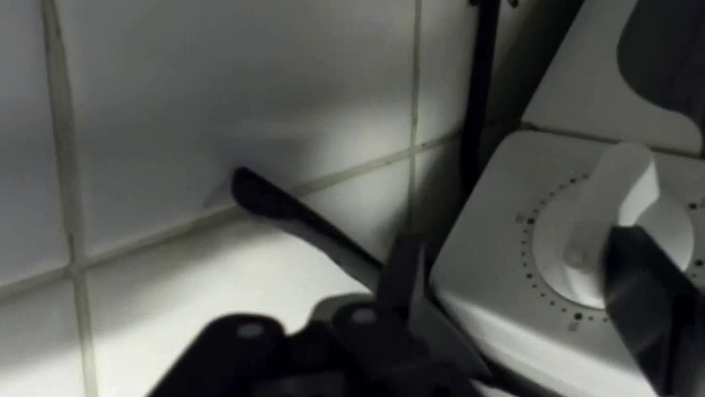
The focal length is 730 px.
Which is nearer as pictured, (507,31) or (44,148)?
(44,148)

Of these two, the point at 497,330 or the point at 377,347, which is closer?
the point at 377,347

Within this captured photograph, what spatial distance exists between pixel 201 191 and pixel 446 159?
99mm

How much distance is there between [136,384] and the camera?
157 mm

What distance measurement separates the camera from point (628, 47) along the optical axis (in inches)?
9.53

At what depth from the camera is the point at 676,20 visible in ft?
0.80

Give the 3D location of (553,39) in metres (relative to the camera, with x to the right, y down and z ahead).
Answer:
(0.077, -0.061, 0.275)

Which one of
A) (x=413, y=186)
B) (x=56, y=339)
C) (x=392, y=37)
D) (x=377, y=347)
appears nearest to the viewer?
(x=377, y=347)

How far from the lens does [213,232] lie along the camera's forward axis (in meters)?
0.16

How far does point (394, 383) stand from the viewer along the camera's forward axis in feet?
0.33

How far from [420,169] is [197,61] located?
0.09 meters

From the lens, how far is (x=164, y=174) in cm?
15.0

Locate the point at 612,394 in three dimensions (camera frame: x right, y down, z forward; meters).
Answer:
(0.065, 0.049, 0.181)

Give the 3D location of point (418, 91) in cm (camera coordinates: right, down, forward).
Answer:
(2.0, -3.2, 21.3)

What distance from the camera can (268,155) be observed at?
0.564ft

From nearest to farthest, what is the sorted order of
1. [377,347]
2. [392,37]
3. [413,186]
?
[377,347] < [392,37] < [413,186]

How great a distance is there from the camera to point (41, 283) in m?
0.14

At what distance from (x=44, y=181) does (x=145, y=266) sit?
2.9 cm

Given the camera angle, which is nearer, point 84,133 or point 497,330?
point 84,133

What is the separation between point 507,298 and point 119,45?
121mm

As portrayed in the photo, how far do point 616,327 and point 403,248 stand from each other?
5.4cm

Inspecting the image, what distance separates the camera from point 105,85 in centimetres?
13.5

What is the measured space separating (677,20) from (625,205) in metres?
0.10
